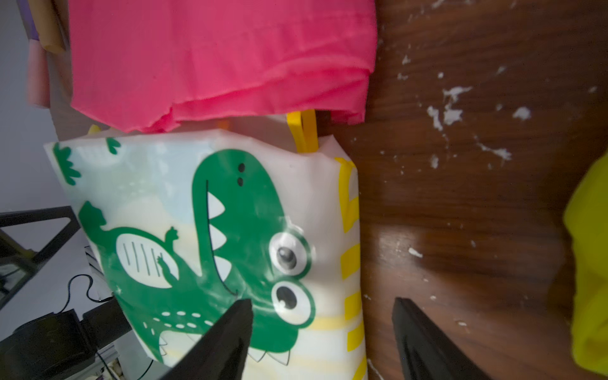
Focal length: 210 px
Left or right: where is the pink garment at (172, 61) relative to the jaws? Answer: left
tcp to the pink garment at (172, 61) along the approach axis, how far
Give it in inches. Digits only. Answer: 2.1
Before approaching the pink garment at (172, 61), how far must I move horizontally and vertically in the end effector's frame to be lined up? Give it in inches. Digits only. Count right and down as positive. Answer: -2.8, -3.7
